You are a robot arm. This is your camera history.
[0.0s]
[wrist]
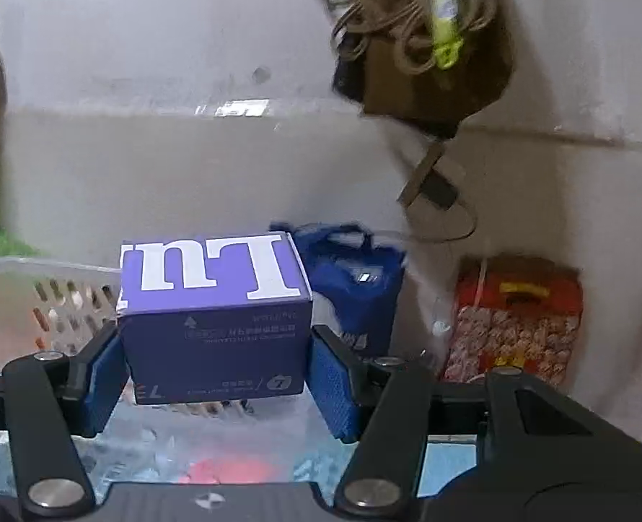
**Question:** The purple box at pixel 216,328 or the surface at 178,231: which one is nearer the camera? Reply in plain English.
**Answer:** Looks like the purple box at pixel 216,328.

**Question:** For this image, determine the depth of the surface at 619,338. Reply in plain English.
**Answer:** 102.2 cm, roughly.

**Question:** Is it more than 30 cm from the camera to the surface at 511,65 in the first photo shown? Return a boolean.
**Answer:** True

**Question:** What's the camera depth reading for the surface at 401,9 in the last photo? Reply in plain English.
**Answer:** Close to 69.8 cm.

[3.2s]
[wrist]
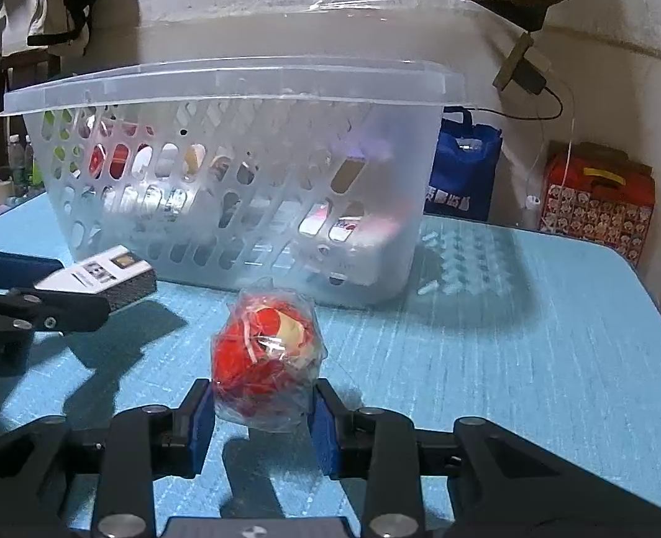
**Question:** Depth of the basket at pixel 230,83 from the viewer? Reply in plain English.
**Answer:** Its depth is about 19.2 cm.

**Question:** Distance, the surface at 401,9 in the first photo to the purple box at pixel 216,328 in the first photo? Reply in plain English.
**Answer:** Estimated: 69.4 cm.

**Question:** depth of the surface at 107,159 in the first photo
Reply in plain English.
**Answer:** Roughly 105.9 cm from the viewpoint.

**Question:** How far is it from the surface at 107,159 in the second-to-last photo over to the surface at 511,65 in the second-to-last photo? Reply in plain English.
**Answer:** About 81.6 cm.

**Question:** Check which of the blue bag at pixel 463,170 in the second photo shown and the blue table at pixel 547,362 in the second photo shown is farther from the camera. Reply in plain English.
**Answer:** I'd go with the blue bag.

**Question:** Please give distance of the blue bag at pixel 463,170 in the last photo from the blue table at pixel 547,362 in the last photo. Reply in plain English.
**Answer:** Roughly 66.8 cm in a straight line.

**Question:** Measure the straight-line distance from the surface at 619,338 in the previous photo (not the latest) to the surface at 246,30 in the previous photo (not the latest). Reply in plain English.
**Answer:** Roughly 100.0 cm.

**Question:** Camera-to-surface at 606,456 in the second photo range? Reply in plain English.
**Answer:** 16.5 cm.

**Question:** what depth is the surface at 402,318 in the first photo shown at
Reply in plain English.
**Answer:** The surface at 402,318 in the first photo shown sits about 107.0 cm away.

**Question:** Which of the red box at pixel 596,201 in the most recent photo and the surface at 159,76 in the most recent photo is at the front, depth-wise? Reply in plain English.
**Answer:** Should be the surface at 159,76 in the most recent photo.

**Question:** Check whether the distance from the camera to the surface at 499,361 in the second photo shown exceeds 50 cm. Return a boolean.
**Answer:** False

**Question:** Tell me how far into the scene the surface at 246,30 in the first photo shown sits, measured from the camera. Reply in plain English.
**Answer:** It's 96.2 cm away.

